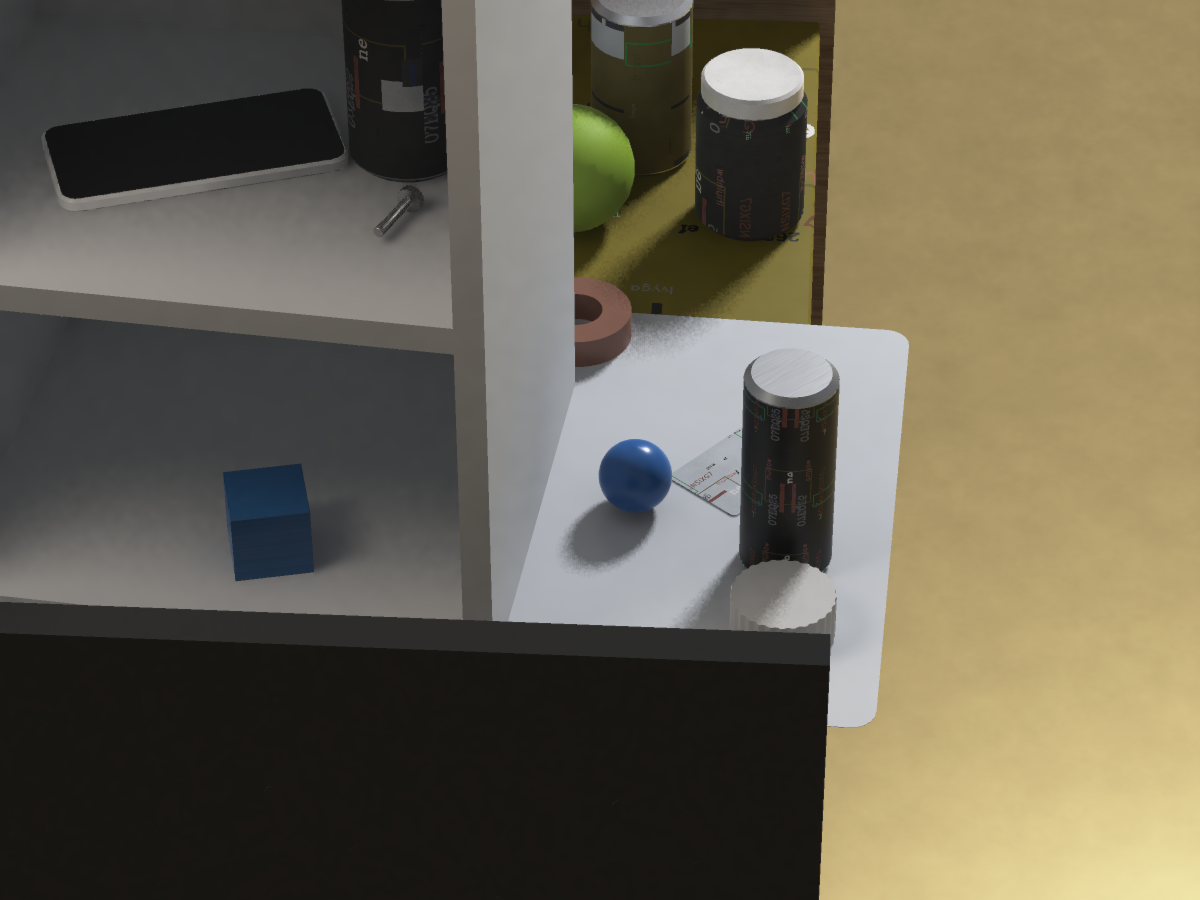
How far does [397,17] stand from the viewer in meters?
1.954

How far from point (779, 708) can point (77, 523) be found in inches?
26.90

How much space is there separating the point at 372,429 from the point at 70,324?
0.218 metres

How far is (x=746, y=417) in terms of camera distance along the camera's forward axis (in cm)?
206.1

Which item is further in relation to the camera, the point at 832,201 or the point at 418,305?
the point at 832,201

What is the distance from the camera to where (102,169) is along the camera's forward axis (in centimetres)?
202.0

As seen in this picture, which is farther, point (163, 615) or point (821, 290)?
point (821, 290)

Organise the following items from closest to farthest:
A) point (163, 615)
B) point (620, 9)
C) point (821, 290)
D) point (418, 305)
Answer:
point (163, 615) → point (418, 305) → point (620, 9) → point (821, 290)

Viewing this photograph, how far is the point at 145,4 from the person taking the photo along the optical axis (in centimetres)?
214.7

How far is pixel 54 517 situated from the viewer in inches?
84.33

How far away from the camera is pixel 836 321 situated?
3.792 m

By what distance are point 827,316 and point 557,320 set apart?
1652 mm

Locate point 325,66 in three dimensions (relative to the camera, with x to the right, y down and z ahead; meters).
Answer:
(-0.156, -0.218, 2.116)

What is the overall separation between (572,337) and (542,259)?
154mm

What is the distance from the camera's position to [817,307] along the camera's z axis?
9.002 ft

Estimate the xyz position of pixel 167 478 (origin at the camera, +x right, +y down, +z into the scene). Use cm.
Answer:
(-25.2, 1.7, 217.0)

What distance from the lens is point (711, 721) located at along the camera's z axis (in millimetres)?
1578

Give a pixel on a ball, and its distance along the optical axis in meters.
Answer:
(635,475), 2.141 meters

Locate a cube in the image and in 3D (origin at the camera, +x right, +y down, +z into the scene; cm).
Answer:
(268, 522), at (-18.4, 4.0, 207.4)
